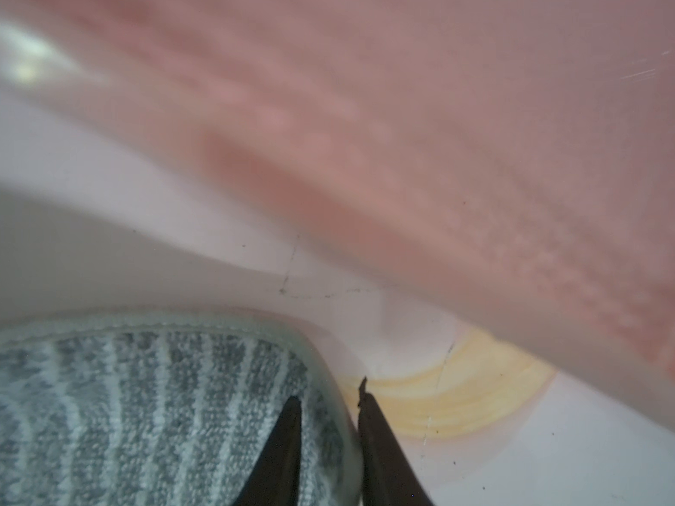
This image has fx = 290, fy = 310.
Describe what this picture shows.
A close view of dark gripper tips at the edge of a grey striped fabric piece on a pale, marked surface with a yellowish curved patch, with a blurry pink object across the top.
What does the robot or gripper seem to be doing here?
The gripper seems to be reaching for the edge of a piece of fabric, perhaps to pick it up or move it.
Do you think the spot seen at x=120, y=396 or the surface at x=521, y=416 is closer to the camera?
spot seen at x=120, y=396
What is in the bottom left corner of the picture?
It is a grey, striped, textured fabric item with a pale border and a rounded corner.
